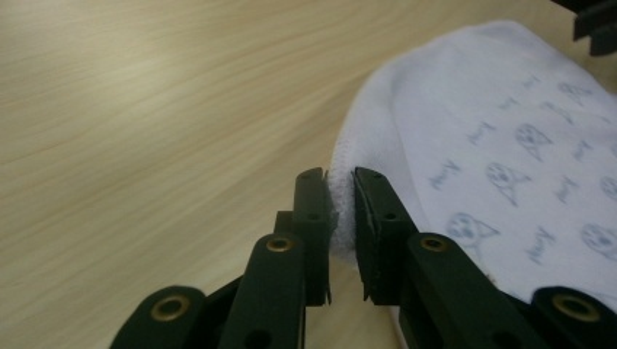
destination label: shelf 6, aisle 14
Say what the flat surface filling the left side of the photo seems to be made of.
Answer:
It seems to be made of light wood or a wood-grain laminate.
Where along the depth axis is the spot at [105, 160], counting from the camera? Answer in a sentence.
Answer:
The spot at [105, 160] sits 0.152m from the camera.
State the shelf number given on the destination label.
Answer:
The shelf number is 6.
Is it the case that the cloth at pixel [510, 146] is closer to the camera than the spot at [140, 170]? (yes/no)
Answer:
no
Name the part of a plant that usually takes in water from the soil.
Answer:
The roots usually take in water from the soil.
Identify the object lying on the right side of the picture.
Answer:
It is a piece of cloth with a small printed pattern.
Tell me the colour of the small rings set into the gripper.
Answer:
The small rings are a brassy gold colour.
